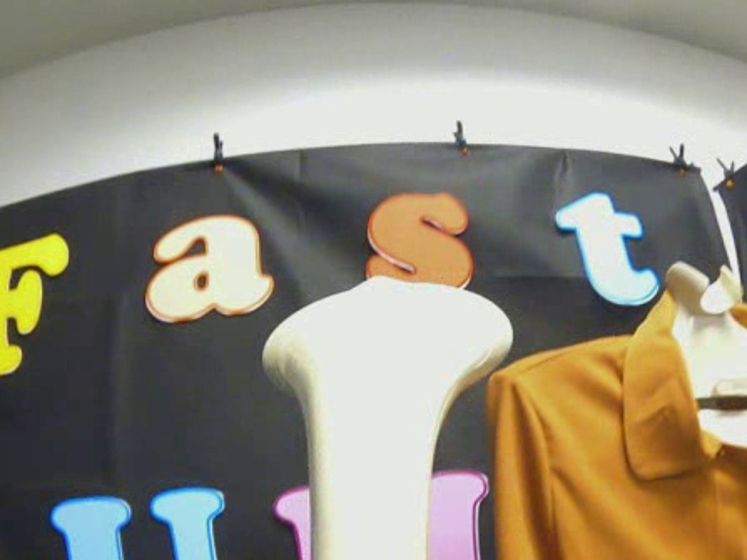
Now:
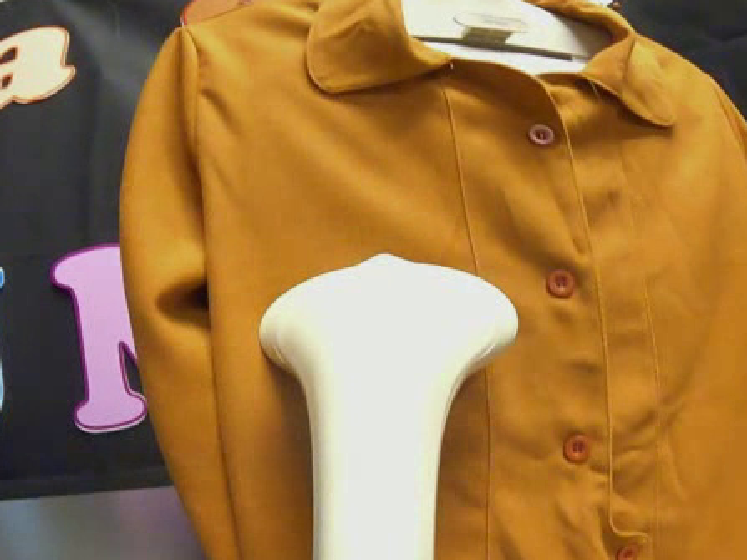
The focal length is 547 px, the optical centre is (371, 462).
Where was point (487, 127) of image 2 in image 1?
[735, 502]
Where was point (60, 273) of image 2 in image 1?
[282, 507]
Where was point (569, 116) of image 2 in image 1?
out of view
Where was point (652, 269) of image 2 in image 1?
out of view
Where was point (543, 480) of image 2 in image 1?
out of view
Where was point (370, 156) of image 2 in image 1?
[666, 530]
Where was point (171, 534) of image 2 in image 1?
out of view
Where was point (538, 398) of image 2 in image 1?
out of view
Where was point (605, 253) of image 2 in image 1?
out of view
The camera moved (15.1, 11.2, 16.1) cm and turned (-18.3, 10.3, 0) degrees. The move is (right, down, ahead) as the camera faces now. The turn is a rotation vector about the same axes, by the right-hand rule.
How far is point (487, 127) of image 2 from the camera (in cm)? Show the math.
Same point in image 1: (735, 502)
Lens distortion: too large to triangulate
Estimated depth ≈ 23.0 cm
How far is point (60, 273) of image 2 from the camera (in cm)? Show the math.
Same point in image 1: (282, 507)
Lens distortion: too large to triangulate
Estimated depth ≈ 66.0 cm
